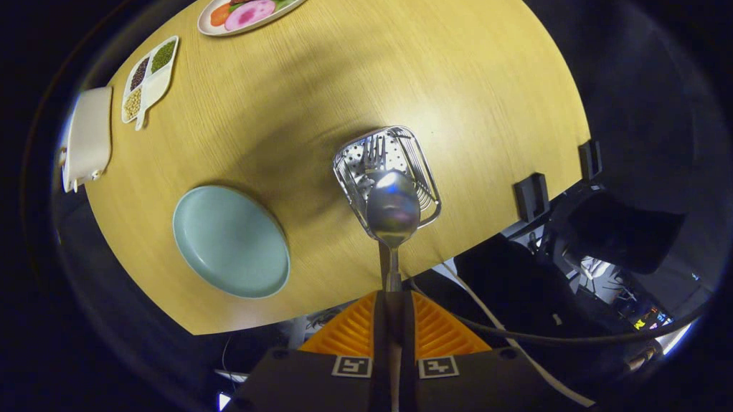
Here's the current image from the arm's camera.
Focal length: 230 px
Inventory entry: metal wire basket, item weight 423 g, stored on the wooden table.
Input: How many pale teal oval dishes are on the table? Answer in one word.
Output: One
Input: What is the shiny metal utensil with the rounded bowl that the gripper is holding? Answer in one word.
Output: Spoon
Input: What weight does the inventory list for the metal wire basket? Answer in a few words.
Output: 423 g
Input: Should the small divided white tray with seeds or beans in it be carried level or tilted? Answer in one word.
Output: Level
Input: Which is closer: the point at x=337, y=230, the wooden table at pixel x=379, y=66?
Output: the wooden table at pixel x=379, y=66
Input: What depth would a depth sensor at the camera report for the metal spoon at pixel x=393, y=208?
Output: 15.2 centimeters
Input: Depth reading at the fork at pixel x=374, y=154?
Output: 27.4 centimeters
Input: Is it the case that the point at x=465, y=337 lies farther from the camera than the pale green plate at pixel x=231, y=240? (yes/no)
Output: no
